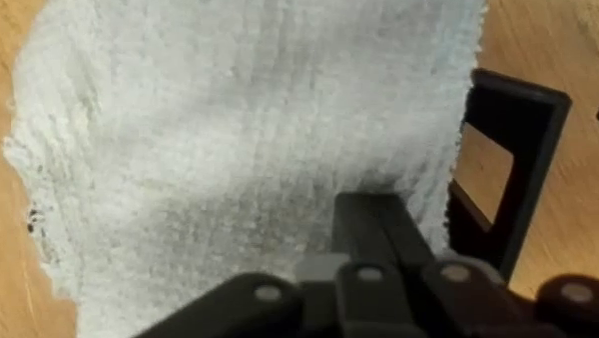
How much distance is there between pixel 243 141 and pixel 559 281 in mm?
75

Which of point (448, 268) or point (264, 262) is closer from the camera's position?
point (448, 268)

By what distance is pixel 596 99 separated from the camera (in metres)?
0.33

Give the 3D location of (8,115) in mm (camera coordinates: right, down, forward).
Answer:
(-139, -25, 338)

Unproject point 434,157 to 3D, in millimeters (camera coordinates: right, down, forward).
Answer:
(30, -3, 169)

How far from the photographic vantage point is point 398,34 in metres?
0.17

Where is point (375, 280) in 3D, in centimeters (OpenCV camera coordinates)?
(1.3, 1.9, 12.8)

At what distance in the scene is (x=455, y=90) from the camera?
0.552 ft

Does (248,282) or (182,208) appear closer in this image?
(248,282)

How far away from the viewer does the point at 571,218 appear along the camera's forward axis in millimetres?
340

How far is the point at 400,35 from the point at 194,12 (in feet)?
0.16

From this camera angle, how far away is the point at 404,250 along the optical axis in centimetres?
14.2

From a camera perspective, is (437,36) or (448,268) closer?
(448,268)

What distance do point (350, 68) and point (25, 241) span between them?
24.1 centimetres

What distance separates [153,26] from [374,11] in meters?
0.05

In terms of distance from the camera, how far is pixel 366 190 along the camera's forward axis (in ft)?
0.56

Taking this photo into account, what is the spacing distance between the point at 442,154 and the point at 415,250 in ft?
0.11

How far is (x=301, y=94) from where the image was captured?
0.553 feet

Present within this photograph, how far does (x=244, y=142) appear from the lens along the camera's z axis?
0.17 meters

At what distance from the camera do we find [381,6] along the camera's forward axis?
16.6 centimetres
